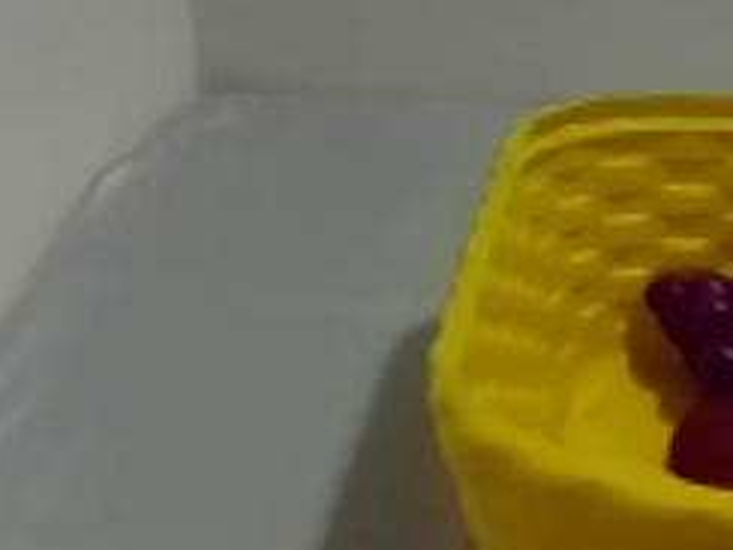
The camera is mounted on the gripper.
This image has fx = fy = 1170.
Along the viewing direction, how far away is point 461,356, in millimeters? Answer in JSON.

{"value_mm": 288}

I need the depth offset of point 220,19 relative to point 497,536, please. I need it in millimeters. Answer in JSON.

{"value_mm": 439}

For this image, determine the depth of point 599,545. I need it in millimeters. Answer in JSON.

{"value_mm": 251}

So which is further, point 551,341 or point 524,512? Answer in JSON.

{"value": "point 551,341"}

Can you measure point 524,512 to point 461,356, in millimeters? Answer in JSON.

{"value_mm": 45}

